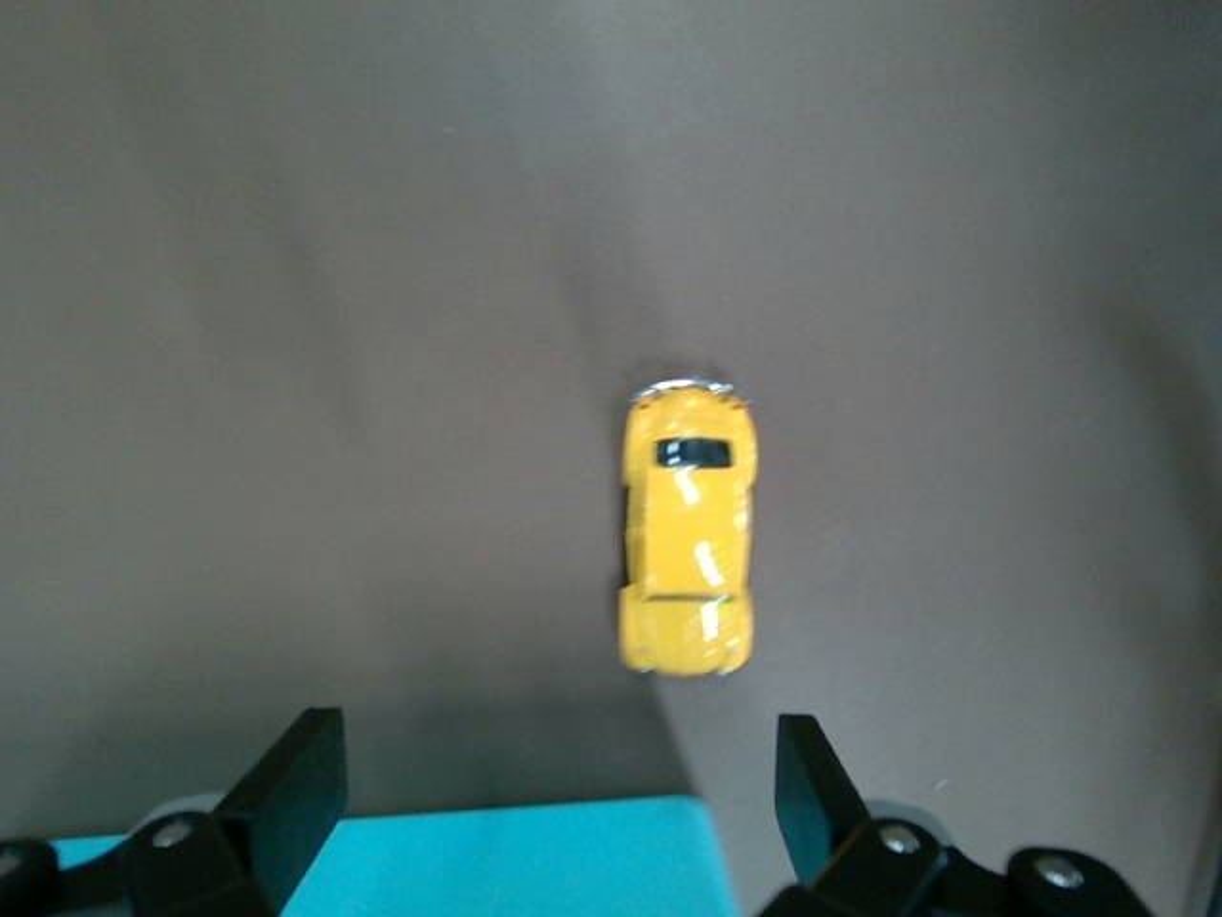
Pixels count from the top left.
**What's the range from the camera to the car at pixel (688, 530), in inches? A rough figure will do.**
10 in

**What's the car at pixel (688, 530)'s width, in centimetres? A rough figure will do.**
4 cm

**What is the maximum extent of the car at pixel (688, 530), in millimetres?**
107 mm

